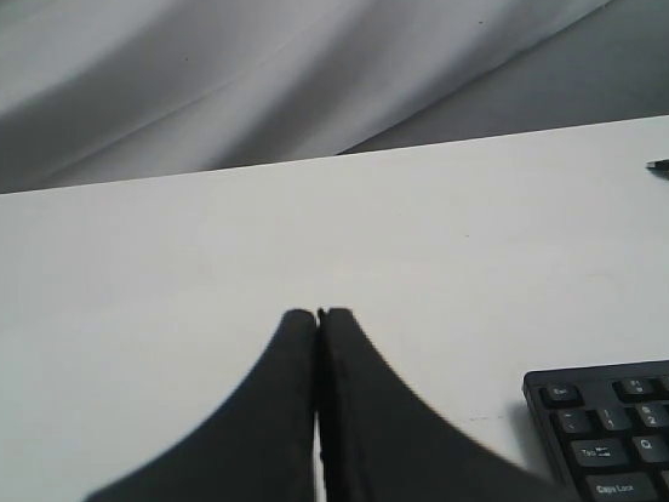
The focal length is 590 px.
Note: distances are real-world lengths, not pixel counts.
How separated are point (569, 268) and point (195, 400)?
27.7 centimetres

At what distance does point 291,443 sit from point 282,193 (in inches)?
21.09

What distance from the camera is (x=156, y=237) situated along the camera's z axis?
0.561 m

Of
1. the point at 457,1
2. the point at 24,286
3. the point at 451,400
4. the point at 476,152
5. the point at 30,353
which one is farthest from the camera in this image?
the point at 457,1

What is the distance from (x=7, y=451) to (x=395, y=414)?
363 mm

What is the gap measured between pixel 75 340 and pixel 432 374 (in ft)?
0.867

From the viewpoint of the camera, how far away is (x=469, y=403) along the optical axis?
0.350 meters

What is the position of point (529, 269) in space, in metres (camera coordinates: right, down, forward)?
(0.143, 0.013, 0.448)

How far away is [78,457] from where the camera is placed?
0.353 m

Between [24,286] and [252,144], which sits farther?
[252,144]

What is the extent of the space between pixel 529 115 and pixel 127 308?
2.530ft

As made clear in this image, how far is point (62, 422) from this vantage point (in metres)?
0.377

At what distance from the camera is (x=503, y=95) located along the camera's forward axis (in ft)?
3.256

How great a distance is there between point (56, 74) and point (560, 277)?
0.792m

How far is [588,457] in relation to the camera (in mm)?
284

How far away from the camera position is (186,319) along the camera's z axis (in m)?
0.452

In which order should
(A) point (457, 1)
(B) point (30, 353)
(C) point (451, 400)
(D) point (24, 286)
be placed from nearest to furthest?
(C) point (451, 400) < (B) point (30, 353) < (D) point (24, 286) < (A) point (457, 1)

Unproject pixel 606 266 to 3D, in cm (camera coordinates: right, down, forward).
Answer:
(19.5, 1.0, 44.1)

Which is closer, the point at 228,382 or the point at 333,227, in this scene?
the point at 228,382

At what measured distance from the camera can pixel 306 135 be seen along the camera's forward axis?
3.316 feet

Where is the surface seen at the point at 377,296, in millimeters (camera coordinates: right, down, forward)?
(32, 34, 447)

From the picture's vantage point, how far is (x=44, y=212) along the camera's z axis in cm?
62.8

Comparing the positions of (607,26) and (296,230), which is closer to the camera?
(296,230)
